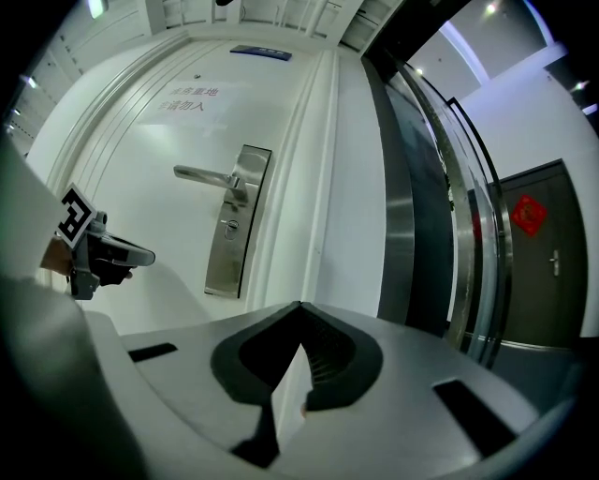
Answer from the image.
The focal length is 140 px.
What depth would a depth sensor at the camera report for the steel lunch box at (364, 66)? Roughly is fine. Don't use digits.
steel lunch box not visible
Locate any keyhole with one point.
(231, 226)
What's the depth of the spot at (393, 204) in this frame? Roughly is fine. Don't use digits.
three hundred twenty-one millimetres
